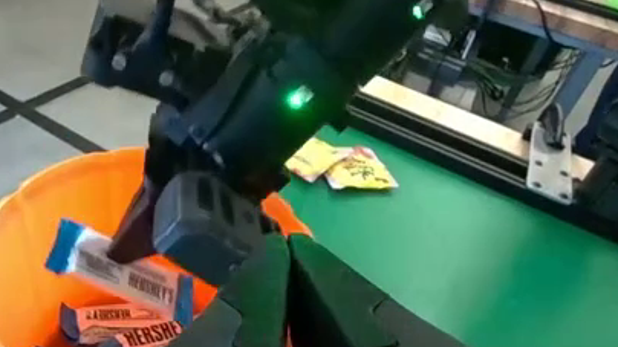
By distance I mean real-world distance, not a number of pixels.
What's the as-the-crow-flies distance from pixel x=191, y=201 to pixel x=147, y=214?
About 7 cm
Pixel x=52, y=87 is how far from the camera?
About 209 cm
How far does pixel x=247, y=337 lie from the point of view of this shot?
About 6 cm
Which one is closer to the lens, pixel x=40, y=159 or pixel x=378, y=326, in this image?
Pixel x=378, y=326
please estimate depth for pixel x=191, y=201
About 18 cm
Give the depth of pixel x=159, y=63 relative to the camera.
About 19 cm
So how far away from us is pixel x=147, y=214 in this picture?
About 24 cm
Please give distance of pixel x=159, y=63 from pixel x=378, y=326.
About 16 cm
